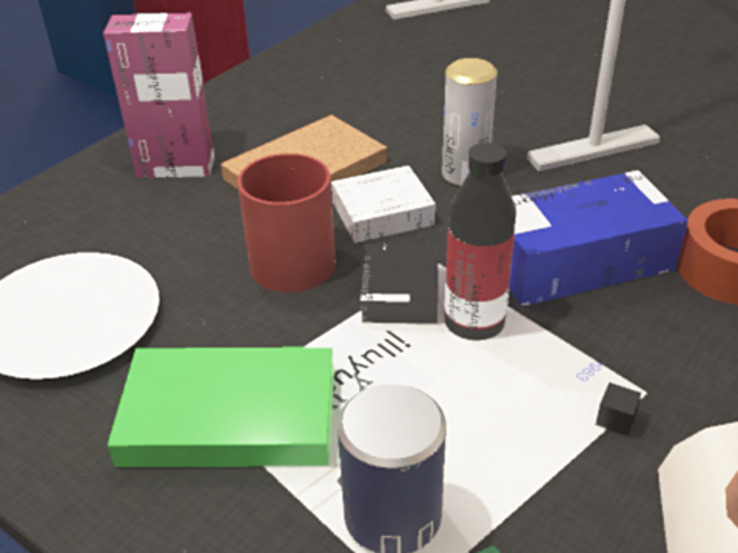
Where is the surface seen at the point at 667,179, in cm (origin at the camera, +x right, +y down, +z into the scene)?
(33.7, -10.9, 100.9)

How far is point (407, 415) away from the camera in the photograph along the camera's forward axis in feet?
1.97

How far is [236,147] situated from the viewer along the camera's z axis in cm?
108.3

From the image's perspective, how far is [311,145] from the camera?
104.0 cm

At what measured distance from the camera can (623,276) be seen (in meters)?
0.87

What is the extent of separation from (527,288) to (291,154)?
0.857 feet

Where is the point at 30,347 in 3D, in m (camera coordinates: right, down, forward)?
(-0.311, 0.065, 0.814)

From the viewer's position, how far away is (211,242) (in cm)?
93.7

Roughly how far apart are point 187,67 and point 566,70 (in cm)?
53.7

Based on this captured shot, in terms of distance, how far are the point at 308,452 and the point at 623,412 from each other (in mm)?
252

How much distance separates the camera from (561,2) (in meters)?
1.39

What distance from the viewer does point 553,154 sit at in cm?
103.1

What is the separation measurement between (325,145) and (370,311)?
28.9cm

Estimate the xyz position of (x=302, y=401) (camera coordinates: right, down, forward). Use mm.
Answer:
(-54, 102, 722)

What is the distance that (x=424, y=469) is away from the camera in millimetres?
582

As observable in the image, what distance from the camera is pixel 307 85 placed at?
1.20 m

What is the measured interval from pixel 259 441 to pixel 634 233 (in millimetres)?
399
